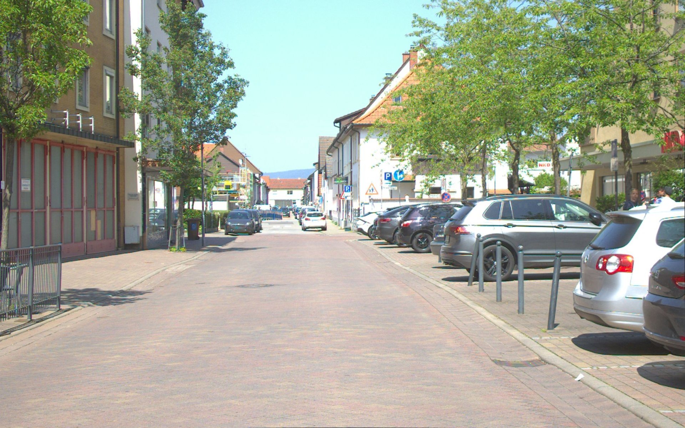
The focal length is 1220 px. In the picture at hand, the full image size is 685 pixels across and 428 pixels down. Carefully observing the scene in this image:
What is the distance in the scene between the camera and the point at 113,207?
135 ft

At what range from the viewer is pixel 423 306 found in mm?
18501

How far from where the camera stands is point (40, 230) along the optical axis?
3356cm

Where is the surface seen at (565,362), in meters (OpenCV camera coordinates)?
(2.22, 1.50, 12.07)

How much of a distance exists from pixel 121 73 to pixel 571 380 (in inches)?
1297

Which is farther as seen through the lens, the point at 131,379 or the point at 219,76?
the point at 219,76

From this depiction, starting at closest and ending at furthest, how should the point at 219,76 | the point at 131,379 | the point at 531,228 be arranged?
the point at 131,379, the point at 531,228, the point at 219,76

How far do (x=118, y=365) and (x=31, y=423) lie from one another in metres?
3.42

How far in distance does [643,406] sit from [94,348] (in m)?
6.82

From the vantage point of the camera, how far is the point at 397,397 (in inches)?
391

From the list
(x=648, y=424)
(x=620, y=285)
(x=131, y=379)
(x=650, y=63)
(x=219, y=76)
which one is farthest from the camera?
(x=219, y=76)

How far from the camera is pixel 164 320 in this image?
17209 millimetres

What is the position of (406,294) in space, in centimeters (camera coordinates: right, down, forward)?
(115, 146, 2127)

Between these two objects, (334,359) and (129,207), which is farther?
(129,207)

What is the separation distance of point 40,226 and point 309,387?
24.7m

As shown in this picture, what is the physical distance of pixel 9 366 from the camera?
12.3 m

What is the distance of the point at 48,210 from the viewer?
112 ft

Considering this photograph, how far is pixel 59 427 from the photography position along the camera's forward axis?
28.0ft

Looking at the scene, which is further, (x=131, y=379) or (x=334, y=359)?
(x=334, y=359)

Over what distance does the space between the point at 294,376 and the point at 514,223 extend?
41.2 ft

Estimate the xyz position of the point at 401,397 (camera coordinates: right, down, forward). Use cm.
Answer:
(49, 149, 976)

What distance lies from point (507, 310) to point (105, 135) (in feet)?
75.1

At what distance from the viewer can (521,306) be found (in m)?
17.8
